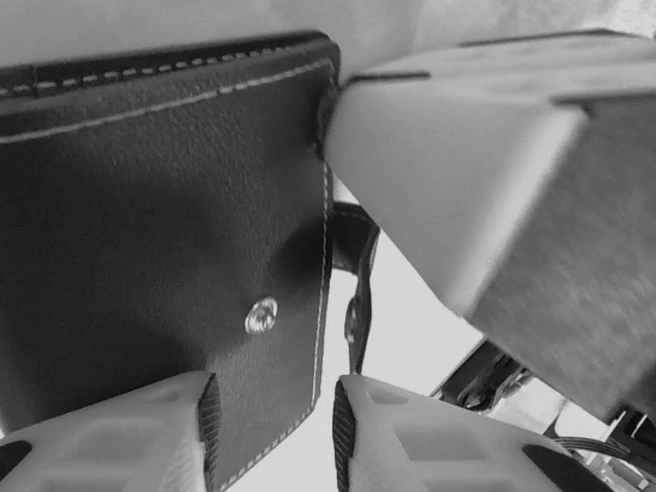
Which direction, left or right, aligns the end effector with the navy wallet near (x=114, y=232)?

left

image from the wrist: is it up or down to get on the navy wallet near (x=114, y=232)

up

